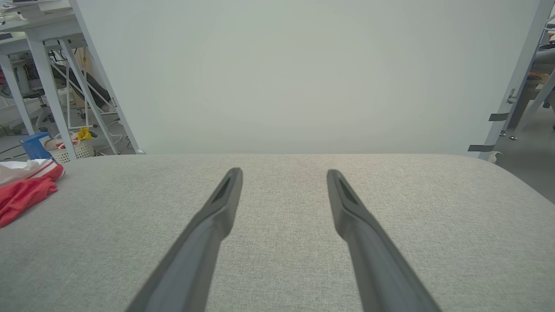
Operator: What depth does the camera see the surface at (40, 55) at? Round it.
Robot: 87cm.
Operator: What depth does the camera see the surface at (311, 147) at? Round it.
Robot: 67cm.
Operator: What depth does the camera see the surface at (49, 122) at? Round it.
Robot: 214cm.
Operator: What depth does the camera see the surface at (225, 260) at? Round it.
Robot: 25cm.
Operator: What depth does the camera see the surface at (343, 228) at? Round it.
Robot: 8cm.
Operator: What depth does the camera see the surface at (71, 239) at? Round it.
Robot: 29cm.
